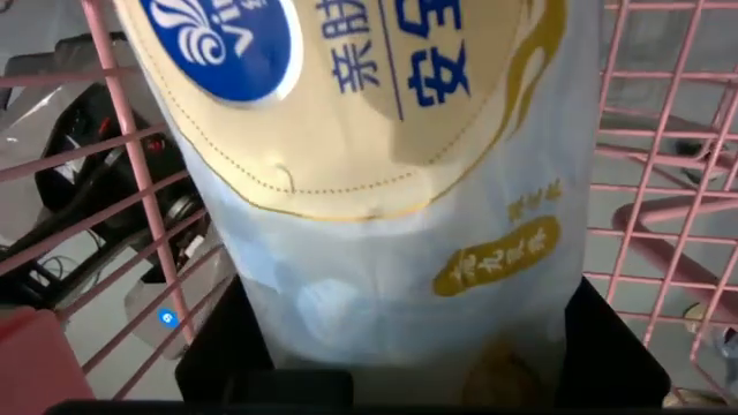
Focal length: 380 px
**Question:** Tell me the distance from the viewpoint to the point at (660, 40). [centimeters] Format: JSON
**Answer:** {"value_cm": 61.4}

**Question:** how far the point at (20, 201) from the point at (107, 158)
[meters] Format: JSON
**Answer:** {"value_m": 0.234}

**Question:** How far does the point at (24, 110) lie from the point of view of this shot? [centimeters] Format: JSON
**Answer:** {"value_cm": 67.1}

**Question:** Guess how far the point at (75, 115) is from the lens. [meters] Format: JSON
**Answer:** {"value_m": 0.676}

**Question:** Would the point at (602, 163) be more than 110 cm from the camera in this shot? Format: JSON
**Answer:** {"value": false}

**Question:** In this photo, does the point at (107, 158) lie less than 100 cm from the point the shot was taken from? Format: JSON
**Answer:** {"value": true}

